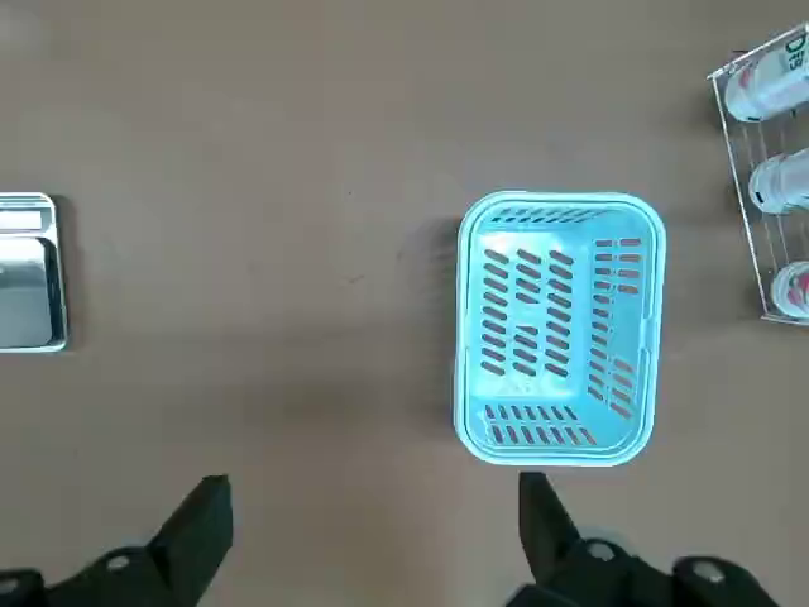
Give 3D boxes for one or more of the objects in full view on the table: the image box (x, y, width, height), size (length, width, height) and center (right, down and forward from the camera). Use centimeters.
- light blue plastic basket: [454, 192, 212, 273], [27.1, 20.1, 14.9], [15.5, 2.1, 56.0] cm

